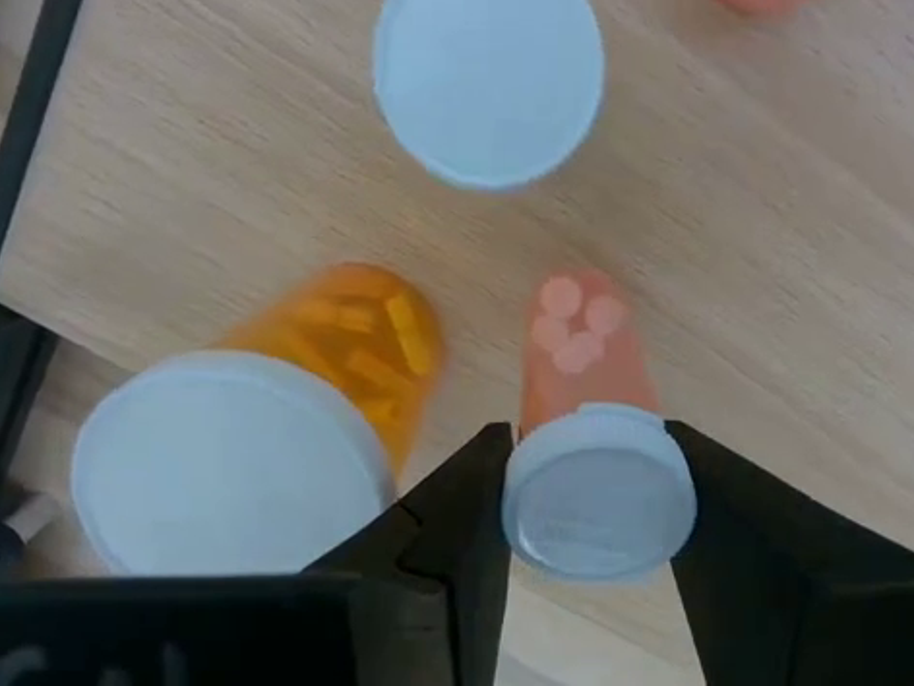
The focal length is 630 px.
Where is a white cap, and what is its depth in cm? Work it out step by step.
Position in the image: (233, 475)
Edges: (74, 463), (384, 463)
Apparent span = 384 - 74 = 310 px
Real span ≈ 4.2 cm
Distance from the camera = focal length * real span / apparent span = 630 * 4.2 / 310 = 8.5 cm
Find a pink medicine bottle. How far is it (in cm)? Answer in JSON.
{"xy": [599, 500], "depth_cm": 8.3}
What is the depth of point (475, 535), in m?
0.07
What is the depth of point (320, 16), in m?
0.12
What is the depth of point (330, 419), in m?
0.08
